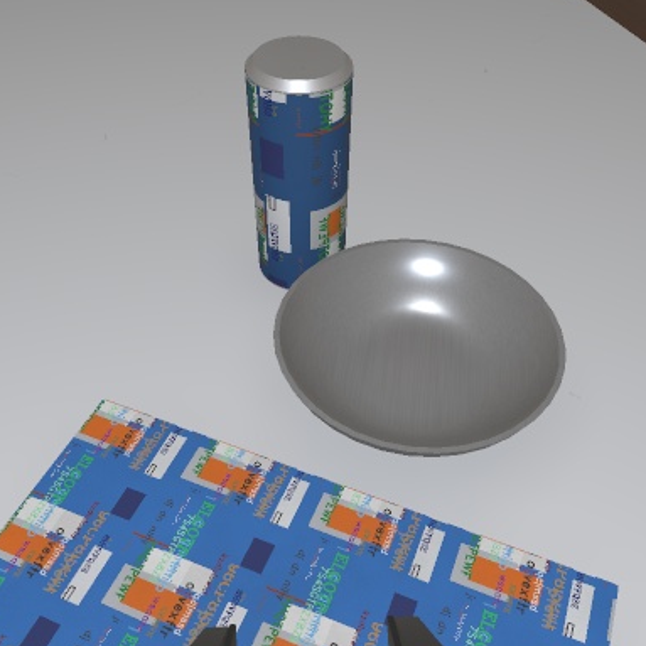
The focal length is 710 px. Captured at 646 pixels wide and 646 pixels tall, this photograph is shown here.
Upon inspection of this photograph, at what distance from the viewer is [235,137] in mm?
550

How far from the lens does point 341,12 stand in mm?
703

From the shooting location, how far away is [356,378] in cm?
38.1

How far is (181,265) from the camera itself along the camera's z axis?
1.472 ft

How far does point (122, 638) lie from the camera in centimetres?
25.9

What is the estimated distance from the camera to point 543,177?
518mm

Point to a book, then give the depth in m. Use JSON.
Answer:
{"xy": [307, 641], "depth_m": 0.259}

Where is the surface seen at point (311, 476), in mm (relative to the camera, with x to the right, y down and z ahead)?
(-5, 68, 309)

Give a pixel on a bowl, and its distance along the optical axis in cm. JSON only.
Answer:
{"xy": [419, 346], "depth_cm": 39.8}

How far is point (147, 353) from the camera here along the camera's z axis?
39.7 cm

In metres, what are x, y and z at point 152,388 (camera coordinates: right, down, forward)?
(-0.092, 0.036, 0.380)

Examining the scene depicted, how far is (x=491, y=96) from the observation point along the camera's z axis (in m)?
0.596

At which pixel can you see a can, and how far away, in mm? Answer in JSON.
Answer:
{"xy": [299, 152], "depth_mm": 360}
